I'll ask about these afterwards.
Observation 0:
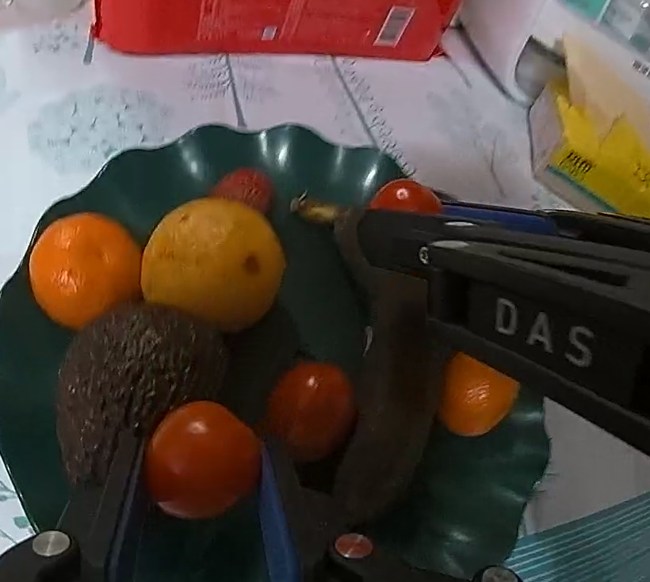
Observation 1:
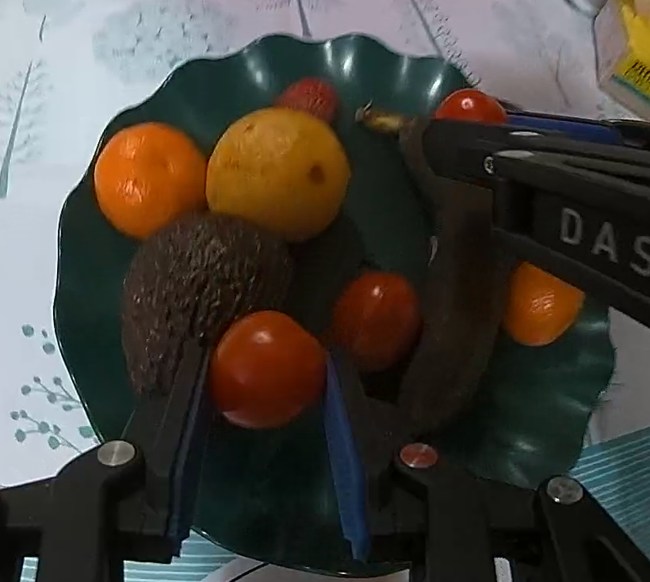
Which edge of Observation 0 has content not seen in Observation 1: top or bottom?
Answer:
Top.
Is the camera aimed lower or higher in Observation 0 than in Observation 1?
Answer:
Higher.
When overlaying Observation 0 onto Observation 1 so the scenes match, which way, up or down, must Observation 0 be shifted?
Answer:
Up.
